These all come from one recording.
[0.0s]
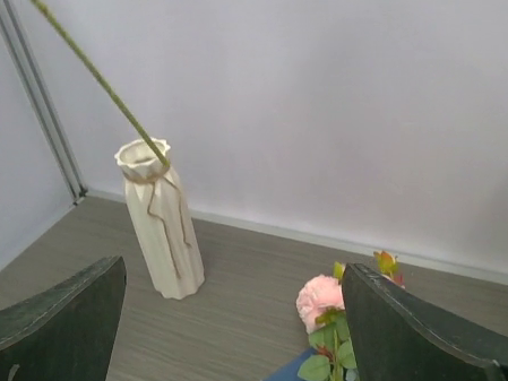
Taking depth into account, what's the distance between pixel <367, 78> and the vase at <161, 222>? 32.8 cm
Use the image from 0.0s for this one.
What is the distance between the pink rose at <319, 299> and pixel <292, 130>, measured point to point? 26.2 cm
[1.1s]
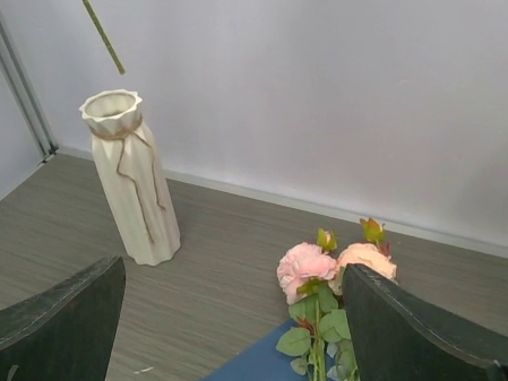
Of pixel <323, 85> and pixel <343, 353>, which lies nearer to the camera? pixel <343, 353>
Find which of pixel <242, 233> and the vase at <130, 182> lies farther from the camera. pixel <242, 233>
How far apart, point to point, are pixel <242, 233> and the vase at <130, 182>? 20.4 cm
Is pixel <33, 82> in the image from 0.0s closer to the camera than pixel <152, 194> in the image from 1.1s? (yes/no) no
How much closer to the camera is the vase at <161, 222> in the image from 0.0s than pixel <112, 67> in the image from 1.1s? 15.6 cm
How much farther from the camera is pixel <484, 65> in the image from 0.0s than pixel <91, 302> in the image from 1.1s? 40.8 cm
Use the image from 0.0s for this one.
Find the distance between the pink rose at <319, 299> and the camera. 55.0 cm
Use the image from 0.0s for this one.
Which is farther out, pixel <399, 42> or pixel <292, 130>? pixel <292, 130>
